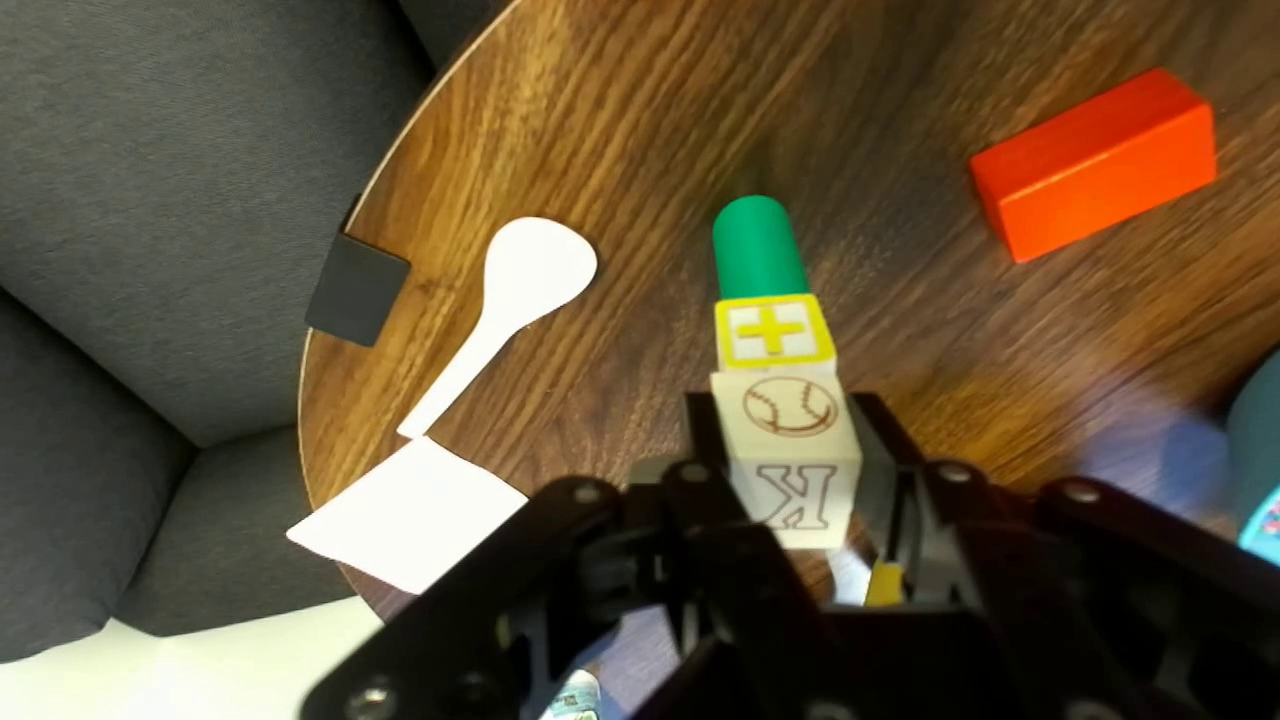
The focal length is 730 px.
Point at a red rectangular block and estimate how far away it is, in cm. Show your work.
Location: (1095, 169)
Endpoints: (1075, 106), (1124, 220)
Size in pixels = √((1124 - 1075)² + (220 - 106)²) = 124 px
Real size ≈ 3.9 cm
Distance = focal length · real size / size in pixels = 730 · 3.9 / 124 = 23.0 cm
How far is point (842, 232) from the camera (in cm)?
27.0
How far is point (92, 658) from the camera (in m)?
1.488
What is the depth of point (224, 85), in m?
0.862
